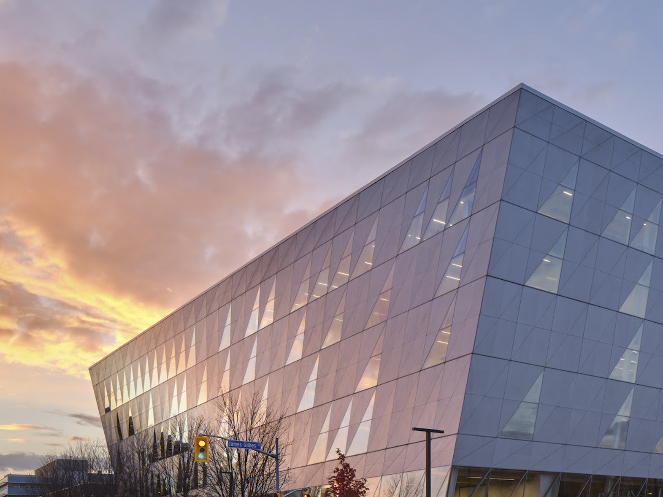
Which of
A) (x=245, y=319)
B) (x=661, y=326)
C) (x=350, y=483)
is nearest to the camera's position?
(x=350, y=483)

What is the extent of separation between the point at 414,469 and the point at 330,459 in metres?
10.9

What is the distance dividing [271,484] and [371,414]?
35.5ft

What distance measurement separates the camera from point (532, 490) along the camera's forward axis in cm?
4155

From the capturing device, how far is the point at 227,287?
254ft

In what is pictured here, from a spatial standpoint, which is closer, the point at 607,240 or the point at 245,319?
the point at 607,240

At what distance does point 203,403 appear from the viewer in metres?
76.5

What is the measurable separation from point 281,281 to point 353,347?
51.7ft

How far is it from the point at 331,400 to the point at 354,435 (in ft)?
15.7

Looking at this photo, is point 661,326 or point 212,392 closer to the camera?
point 661,326

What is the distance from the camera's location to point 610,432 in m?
45.1

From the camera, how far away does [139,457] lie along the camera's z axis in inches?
2940

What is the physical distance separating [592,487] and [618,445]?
321 centimetres

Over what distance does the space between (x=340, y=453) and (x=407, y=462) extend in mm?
5377

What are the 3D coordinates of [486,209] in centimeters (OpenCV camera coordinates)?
(832, -208, 4146)

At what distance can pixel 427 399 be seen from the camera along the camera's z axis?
4172 centimetres

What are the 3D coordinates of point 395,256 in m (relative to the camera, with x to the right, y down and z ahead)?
(4.09, 0.51, 49.33)

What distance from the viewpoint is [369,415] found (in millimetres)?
47315

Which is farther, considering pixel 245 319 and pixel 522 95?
pixel 245 319

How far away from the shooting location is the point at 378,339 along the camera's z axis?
4862cm

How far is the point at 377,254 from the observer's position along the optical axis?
5170 cm

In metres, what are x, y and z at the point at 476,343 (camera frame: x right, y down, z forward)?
(7.37, 4.84, 39.25)

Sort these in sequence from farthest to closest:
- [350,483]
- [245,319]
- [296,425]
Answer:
[245,319]
[296,425]
[350,483]
